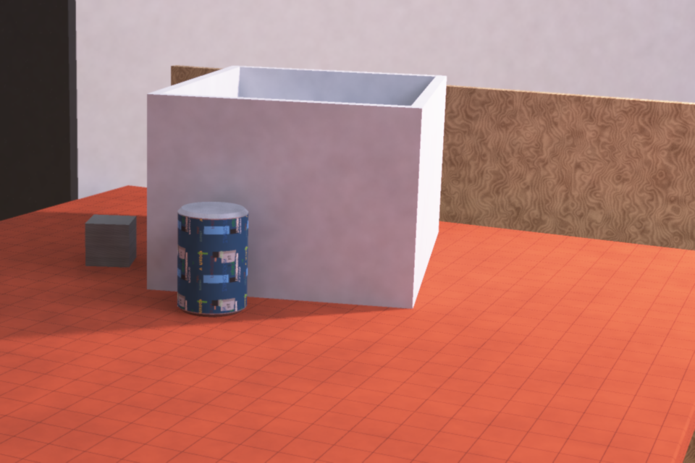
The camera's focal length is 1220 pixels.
How far does the camera sit from the can at (x=212, y=258)? Tell me briefly. I'd estimate 1.26 m.
Determine whether point (x=145, y=227) is located at a distance greater than 0.78 m from the camera. (Y/N) Y
Please determine whether point (x=601, y=458) is closer to the camera than point (x=256, y=159). (Y/N) Y
Next, the distance between point (x=256, y=159) and the cube at (x=110, y=241). Tell me briefly. Looks like 0.25 m.
